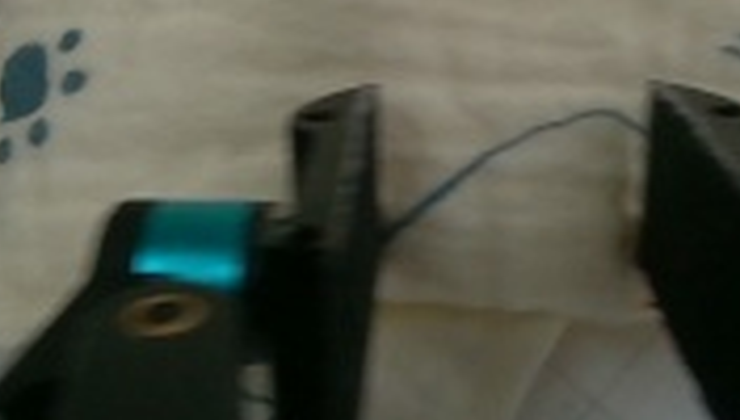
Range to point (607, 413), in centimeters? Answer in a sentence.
The distance between the lens and point (607, 413) is 12.3 cm.
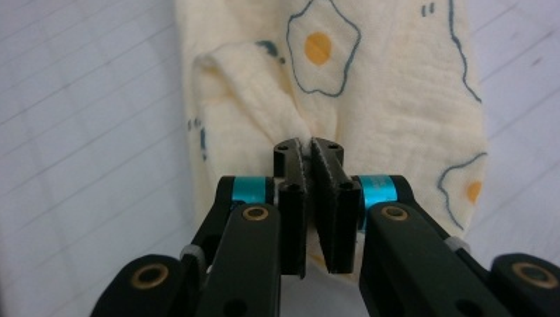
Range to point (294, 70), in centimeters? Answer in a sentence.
The distance between the lens and point (294, 70) is 12.2 cm.
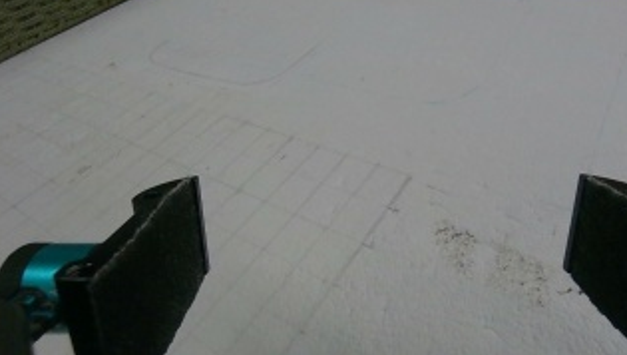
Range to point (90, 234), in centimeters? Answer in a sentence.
The distance between the lens and point (90, 234) is 23.1 cm.
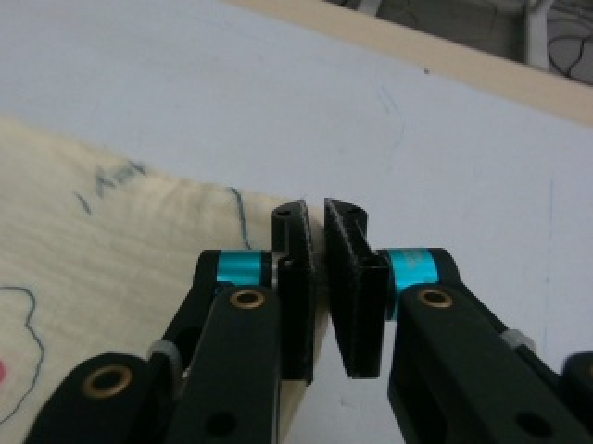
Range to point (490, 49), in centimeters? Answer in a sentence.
The distance between the lens and point (490, 49) is 146.8 cm.
